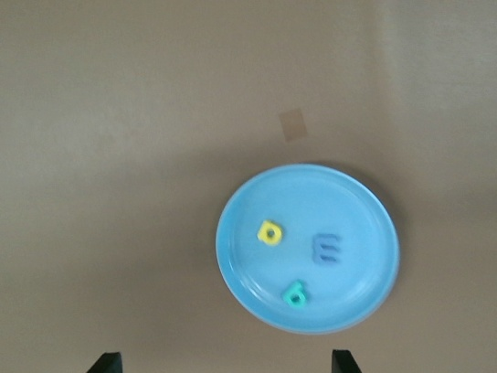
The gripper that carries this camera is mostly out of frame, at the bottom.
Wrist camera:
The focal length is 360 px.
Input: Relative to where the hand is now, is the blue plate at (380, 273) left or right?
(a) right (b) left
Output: (a)
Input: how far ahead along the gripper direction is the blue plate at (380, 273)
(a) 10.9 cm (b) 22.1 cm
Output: (b)
